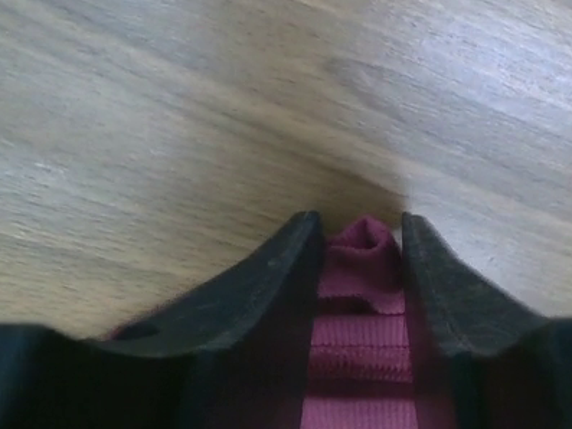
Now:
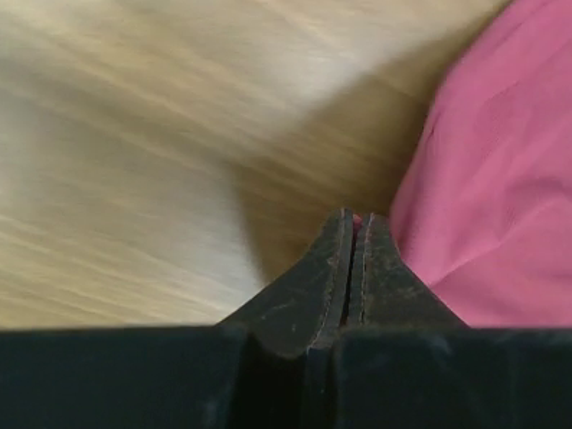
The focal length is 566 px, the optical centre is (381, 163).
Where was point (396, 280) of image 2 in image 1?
on the gripper
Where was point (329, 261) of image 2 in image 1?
on the gripper
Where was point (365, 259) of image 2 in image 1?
on the gripper
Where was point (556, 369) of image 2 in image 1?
on the gripper
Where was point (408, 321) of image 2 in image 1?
on the gripper
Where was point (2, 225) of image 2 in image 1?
out of view
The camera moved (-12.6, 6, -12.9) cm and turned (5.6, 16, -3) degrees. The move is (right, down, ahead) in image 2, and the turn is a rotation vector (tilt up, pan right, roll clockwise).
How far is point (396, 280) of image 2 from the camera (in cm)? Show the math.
Same point in image 1: it moves with the camera, so can't triangulate
Estimated depth: about 9.6 cm
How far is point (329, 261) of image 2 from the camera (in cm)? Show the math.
Same point in image 1: it moves with the camera, so can't triangulate
Estimated depth: about 10.6 cm
